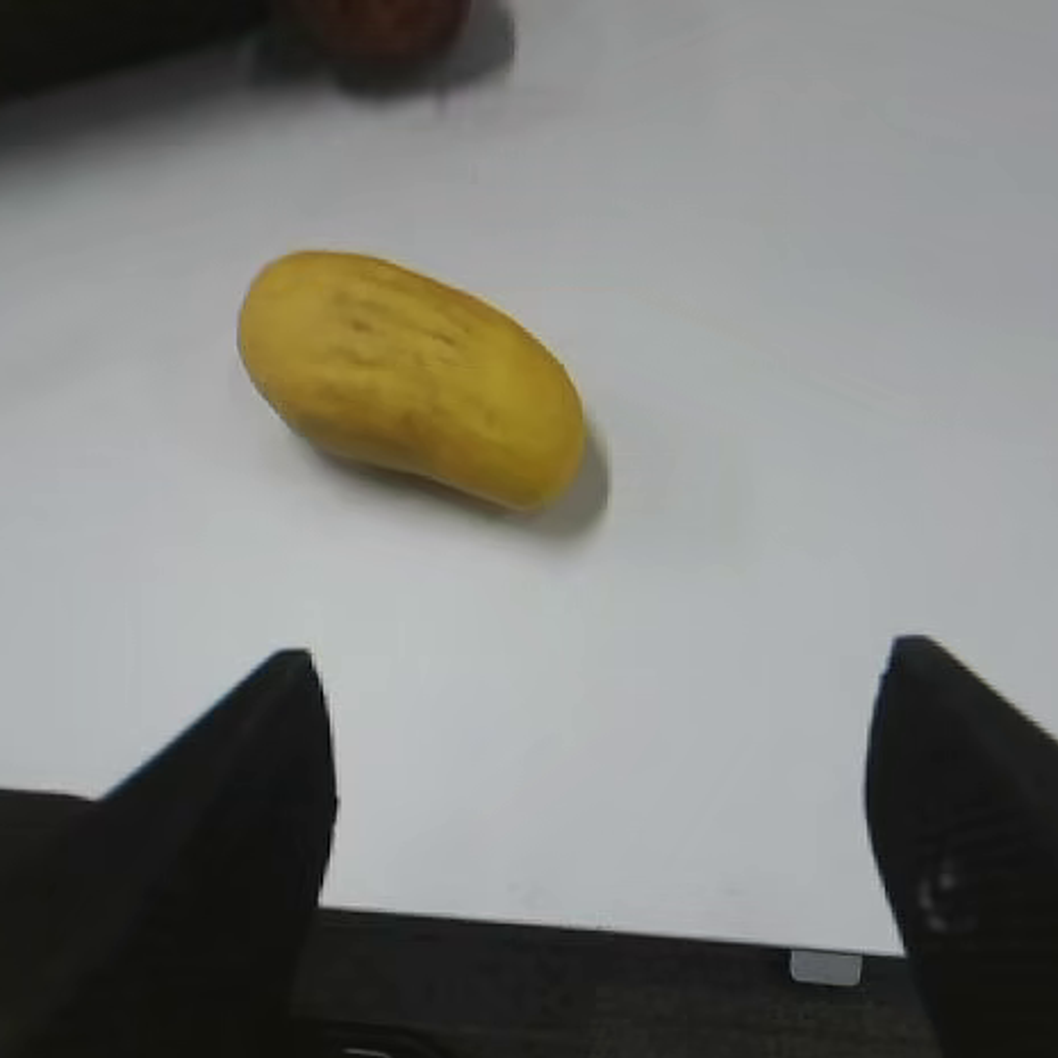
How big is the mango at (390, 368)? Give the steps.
Actual size ≈ 10.6 cm
Edges: (240, 324), (582, 424)
Size in the image = √((582 - 240)² + (424 - 324)²) = 356 px
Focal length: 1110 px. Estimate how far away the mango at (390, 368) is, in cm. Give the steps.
Depth = focal length × actual size / size in the image = 1110 × 10.6 / 356 = 33.1 cm
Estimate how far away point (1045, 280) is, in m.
0.382
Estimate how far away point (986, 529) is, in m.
0.345
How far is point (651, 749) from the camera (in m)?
0.319
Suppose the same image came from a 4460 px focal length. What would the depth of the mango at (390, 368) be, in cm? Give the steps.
Depth = focal length × actual size / size in the image = 4460 × 10.6 / 356 = 132.8 cm
